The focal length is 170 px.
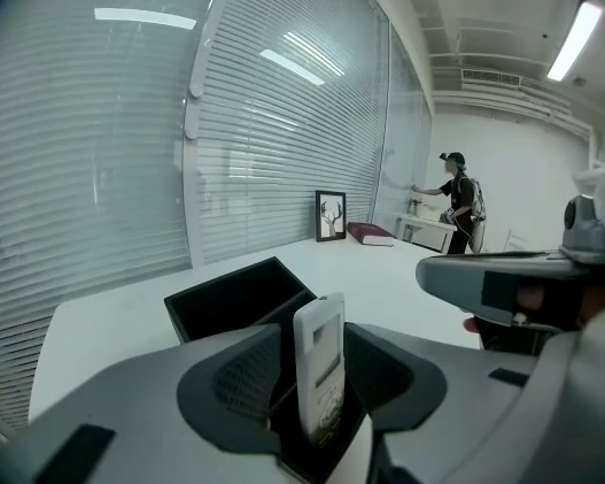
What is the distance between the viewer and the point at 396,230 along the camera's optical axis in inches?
72.61

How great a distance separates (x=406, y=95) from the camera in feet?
3.749

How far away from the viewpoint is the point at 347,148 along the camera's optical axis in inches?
29.88

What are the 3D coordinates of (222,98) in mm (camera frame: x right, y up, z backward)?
(-207, 361, -342)

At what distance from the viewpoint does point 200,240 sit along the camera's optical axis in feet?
1.372

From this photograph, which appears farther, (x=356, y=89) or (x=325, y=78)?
(x=356, y=89)

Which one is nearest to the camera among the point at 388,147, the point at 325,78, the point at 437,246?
the point at 325,78

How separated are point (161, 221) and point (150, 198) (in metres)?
0.058

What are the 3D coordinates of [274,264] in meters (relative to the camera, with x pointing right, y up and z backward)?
(-0.035, -0.029, -0.218)

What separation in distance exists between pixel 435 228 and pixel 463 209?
1.276ft

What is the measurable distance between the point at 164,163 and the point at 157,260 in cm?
22.8

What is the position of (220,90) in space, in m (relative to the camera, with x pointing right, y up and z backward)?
(-0.210, 0.380, -0.331)

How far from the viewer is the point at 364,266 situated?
528 mm

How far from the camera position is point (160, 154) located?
0.299 m

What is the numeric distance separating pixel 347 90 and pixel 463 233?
188.0cm

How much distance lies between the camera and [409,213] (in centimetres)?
197.8

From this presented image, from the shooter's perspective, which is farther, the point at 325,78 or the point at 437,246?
the point at 437,246

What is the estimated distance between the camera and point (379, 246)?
2.340 ft

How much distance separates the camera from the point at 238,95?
0.366 metres

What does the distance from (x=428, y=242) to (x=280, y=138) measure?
3.265 metres

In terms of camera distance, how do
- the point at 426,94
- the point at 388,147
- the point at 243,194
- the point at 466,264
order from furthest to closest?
the point at 426,94
the point at 388,147
the point at 243,194
the point at 466,264

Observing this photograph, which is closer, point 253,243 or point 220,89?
point 220,89

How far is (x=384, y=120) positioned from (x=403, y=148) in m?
0.552
